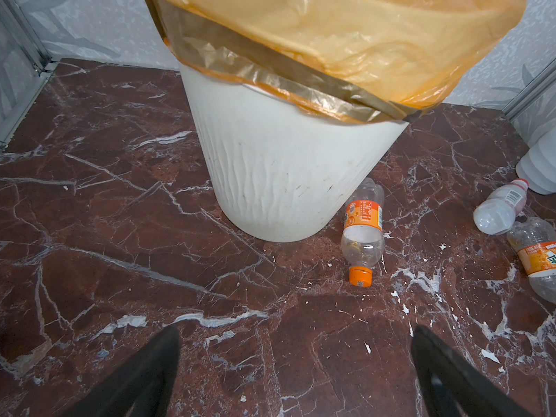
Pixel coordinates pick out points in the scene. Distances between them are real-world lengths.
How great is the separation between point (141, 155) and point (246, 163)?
27.7 centimetres

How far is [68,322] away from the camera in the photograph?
11.19 inches

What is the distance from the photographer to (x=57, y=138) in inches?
15.69

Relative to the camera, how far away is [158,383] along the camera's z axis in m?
0.087

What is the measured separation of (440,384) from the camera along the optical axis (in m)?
0.076

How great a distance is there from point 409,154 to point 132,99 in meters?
0.573

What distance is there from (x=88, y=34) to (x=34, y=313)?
1.603ft

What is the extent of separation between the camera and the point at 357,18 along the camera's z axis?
0.100 metres

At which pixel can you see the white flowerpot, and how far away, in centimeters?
(554, 162), 43.9 centimeters

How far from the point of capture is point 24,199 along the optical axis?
0.345 m

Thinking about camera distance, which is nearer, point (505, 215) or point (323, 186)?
point (323, 186)

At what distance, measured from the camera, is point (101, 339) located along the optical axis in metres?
0.280

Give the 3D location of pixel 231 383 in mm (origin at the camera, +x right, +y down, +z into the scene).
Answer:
(-52, 187, 273)

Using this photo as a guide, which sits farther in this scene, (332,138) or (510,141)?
(510,141)

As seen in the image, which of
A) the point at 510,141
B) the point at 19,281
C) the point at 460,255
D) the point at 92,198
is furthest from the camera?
the point at 510,141

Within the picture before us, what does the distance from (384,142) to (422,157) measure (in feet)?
1.282

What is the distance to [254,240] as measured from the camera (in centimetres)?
35.9

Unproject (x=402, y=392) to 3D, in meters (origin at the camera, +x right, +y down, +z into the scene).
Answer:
(0.159, 0.218, 0.286)
